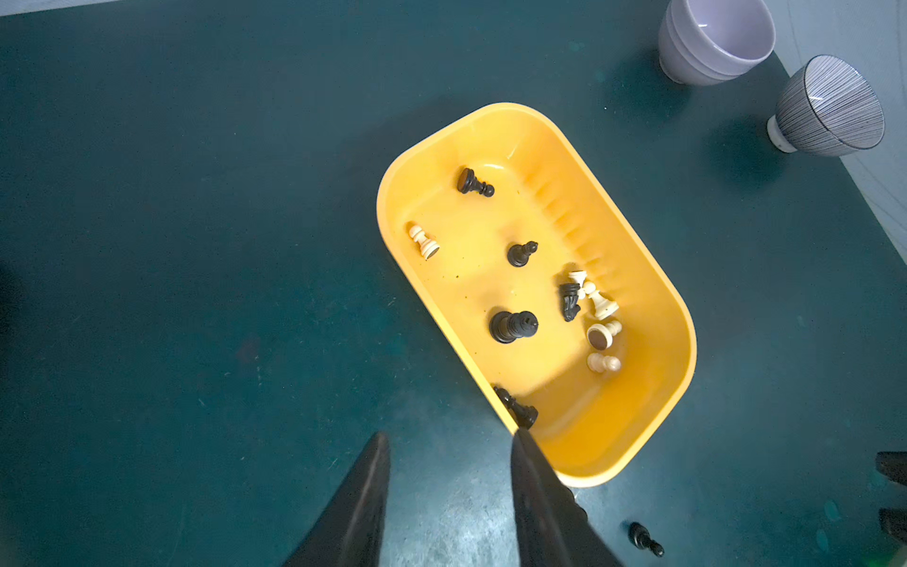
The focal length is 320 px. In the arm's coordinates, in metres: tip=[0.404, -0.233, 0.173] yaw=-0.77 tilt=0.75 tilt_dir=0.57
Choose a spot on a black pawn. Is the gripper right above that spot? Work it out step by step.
Black pawn: at (517, 254)
Going straight down, the gripper lands at: (406, 400)
Error right in the image ≈ 0.091 m
Error up in the image ≈ 0.112 m
Image right, in the arm's axes = (cos(yaw), sin(yaw)) = (cos(-0.77), sin(-0.77)) = (0.718, -0.696)
Image up, in the arm's axes = (-sin(yaw), cos(yaw)) = (0.696, 0.718)
Move = error right · image right + error up · image up = 0.091 · (0.718, -0.696) + 0.112 · (0.696, 0.718) = (0.143, 0.017) m
New position = tip + move = (0.404, -0.233) + (0.143, 0.017) = (0.547, -0.216) m
Distance to move = √(0.143² + 0.017²) = 0.144 m
Lined up (within 0.02 m)? 0.144 ≥ 0.02, so no
